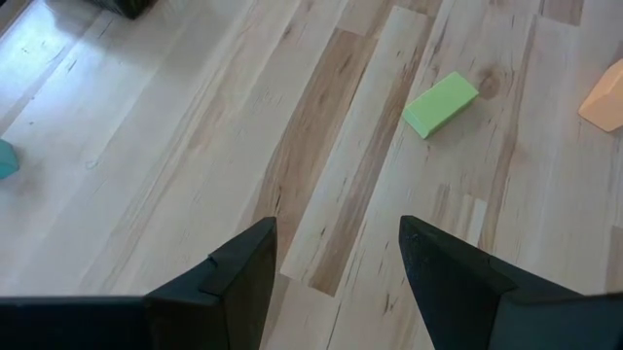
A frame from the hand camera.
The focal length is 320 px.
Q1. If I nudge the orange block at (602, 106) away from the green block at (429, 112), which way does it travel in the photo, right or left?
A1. right

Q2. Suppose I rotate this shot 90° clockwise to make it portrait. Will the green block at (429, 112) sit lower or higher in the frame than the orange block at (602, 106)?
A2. higher

